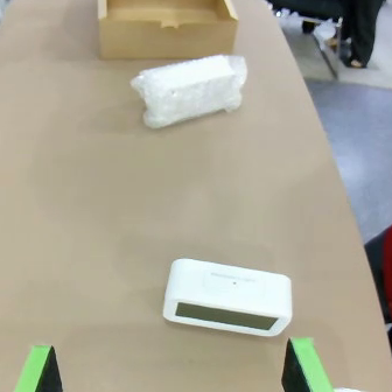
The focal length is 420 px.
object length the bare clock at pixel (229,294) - 13.5 centimetres
